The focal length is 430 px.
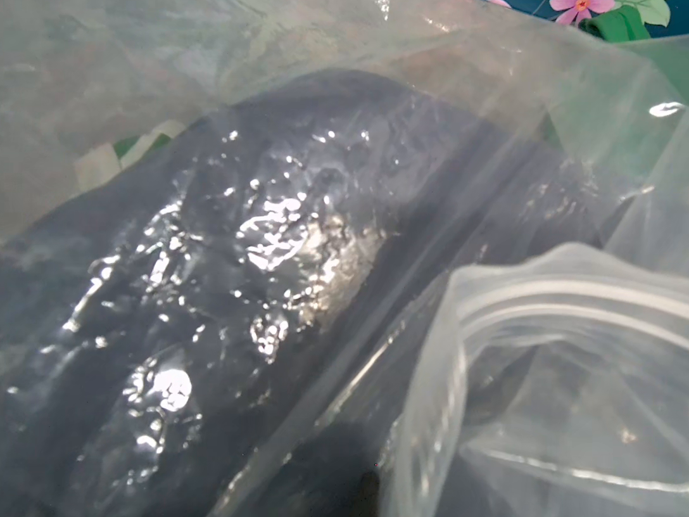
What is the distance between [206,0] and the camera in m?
0.28

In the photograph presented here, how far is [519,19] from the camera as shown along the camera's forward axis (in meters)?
0.37

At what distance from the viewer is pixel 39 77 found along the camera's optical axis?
0.734 ft

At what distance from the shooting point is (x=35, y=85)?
0.726 ft

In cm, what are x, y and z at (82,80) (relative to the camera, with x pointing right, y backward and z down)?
(-12.9, -22.8, -8.4)

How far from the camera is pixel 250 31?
0.899ft

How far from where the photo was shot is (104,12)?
0.25m

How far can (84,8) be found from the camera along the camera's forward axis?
251 millimetres

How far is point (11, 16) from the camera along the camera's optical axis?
237 millimetres

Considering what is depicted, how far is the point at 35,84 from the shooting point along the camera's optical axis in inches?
8.72
